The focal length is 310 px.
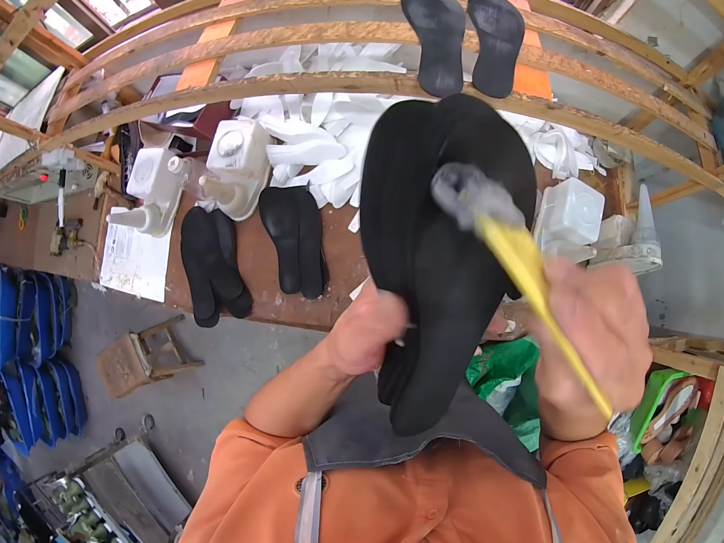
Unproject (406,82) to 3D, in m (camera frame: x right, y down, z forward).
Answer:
(0.048, -0.220, 0.311)

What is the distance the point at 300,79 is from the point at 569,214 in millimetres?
520

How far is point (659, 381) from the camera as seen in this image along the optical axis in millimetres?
464

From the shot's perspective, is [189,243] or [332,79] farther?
[189,243]

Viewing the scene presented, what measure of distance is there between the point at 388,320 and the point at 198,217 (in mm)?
647

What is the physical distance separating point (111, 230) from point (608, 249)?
129.5cm

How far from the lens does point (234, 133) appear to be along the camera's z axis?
0.555 m

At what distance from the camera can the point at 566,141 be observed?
55.1cm

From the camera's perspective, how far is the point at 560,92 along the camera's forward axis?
0.561 metres

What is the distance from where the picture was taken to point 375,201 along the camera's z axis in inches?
5.45

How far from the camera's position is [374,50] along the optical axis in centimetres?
53.5

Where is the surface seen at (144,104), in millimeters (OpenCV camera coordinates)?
(-338, -253, 338)

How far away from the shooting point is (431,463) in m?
0.247

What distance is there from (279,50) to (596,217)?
33.88 inches

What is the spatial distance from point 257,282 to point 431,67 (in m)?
0.546

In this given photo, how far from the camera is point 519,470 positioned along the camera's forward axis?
211 mm

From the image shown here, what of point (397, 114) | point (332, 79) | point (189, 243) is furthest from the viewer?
point (189, 243)

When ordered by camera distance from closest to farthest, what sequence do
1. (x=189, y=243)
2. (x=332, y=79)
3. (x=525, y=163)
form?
(x=525, y=163), (x=332, y=79), (x=189, y=243)

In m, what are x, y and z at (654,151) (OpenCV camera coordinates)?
(0.439, -0.186, 0.284)

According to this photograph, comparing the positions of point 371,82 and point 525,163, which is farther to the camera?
point 371,82

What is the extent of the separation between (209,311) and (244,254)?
151mm

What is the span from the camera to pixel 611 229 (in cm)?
51.1

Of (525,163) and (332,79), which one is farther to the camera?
(332,79)
